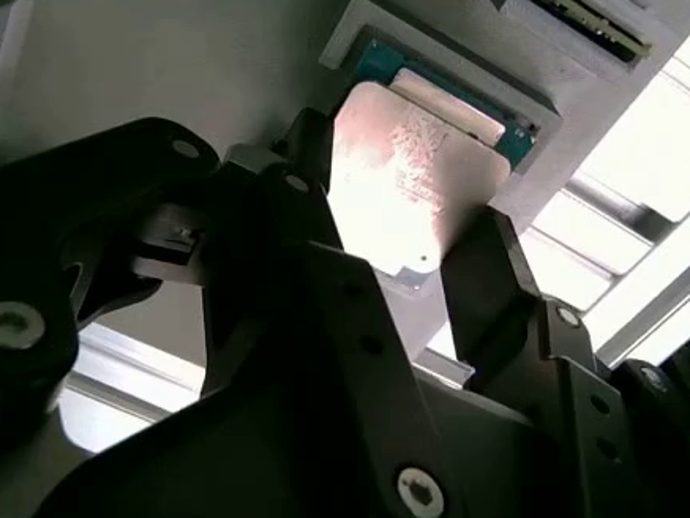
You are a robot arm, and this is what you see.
[request] In three-dimensional space, how far apart are the surface at <48, 433> and the surface at <86, 394> (mm)?
[reply] A straight line from the surface at <48, 433> to the surface at <86, 394> would be 181 millimetres long.
[request] For this image, is the surface at <135, 408> less than 300 millimetres away from the camera? Write 1 for yes and 0 for no.
[reply] 1
[request] What's the depth of the surface at <261, 439> in this frame (mm)?
[reply] The distance between the lens and the surface at <261, 439> is 74 millimetres.
[request] i need the depth for the surface at <29, 3>
Measure in mm.
[reply] The scene depth at the surface at <29, 3> is 149 millimetres.
[request] Estimate how far the surface at <588, 408> lies from the surface at <57, 131> in the physical scene. Measure in mm.
[reply] A string stretched from the surface at <57, 131> to the surface at <588, 408> would measure 148 millimetres.
